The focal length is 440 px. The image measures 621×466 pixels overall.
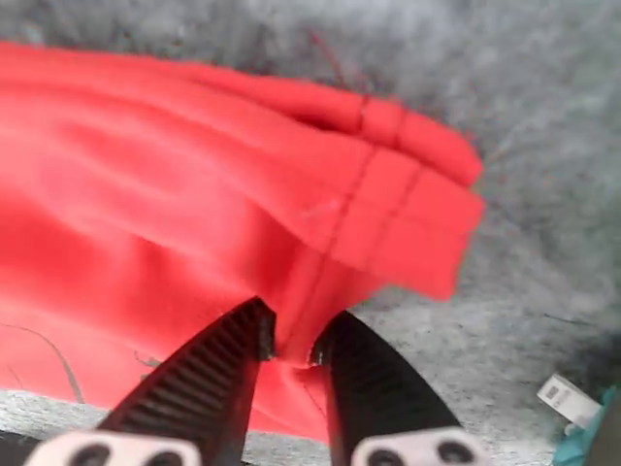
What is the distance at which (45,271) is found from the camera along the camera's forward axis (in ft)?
0.37

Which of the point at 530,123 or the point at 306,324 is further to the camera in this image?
the point at 306,324

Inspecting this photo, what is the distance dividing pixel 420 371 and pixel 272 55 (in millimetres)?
107

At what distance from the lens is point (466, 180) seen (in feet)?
0.26

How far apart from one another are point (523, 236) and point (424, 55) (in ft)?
0.14

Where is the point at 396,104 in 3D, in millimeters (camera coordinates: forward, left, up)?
(76, -16, 21)

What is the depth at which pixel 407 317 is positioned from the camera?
0.12 m

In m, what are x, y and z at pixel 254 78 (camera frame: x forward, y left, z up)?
(0.077, 0.009, 0.026)

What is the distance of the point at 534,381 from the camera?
0.430 ft

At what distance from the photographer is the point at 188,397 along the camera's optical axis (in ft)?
0.28

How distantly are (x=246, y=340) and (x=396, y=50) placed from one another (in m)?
0.07

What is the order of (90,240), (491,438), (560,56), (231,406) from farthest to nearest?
1. (491,438)
2. (90,240)
3. (231,406)
4. (560,56)

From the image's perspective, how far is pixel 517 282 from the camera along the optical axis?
0.332 ft

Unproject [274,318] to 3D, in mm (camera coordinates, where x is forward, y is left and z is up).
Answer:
(114, 8, -24)

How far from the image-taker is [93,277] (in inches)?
4.49

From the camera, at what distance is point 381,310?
0.12 meters

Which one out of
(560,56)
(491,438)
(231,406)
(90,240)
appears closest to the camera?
(560,56)

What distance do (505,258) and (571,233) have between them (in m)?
0.01

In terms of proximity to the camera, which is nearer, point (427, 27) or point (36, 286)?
point (427, 27)

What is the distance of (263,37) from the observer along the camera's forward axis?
75 mm

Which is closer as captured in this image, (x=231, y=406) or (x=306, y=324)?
(x=231, y=406)
